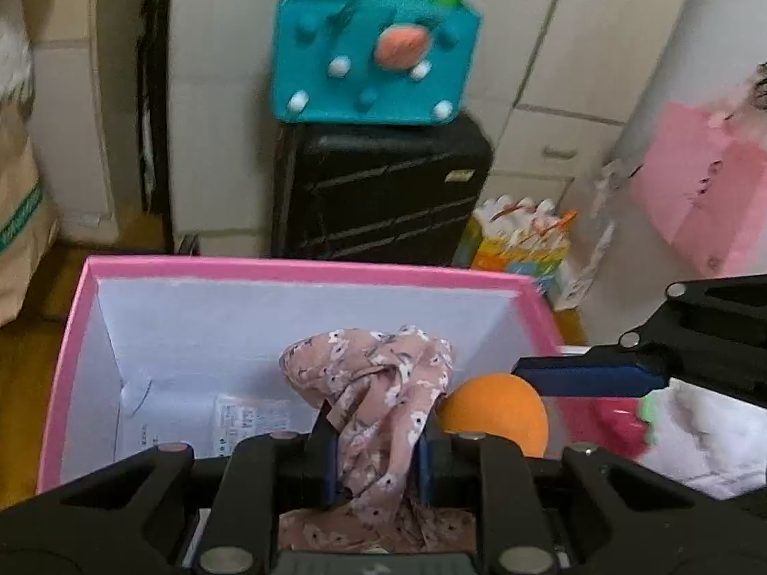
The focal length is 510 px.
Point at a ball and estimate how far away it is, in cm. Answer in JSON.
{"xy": [497, 416], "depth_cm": 15.5}
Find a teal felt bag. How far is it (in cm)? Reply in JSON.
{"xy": [374, 53], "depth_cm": 65.9}
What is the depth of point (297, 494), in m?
0.100
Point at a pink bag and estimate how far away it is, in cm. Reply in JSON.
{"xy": [709, 193], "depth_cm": 81.9}
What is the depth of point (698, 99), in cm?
90.3
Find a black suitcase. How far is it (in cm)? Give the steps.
Pixel: (381, 193)
Edges: (273, 179), (482, 190)
Apparent span = sqrt((482 - 273)^2 + (190 - 179)^2) = 209 px
True span ≈ 36.7 cm
Depth = focal length * true span / apparent span = 510 * 36.7 / 209 = 89.6 cm
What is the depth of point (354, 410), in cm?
13.2
